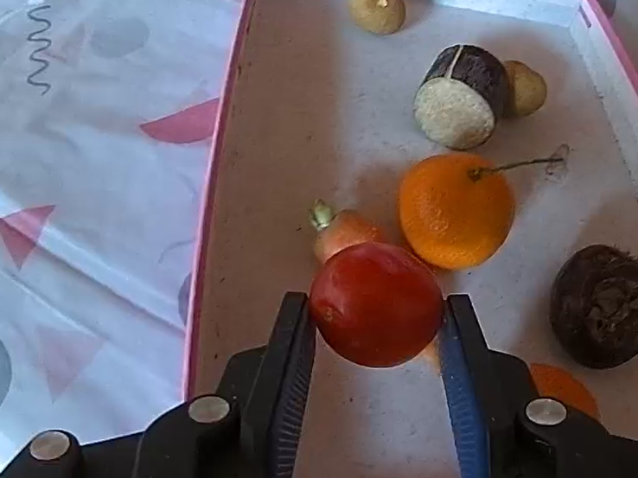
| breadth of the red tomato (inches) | 1.1 |
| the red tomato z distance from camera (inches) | 4.1 |
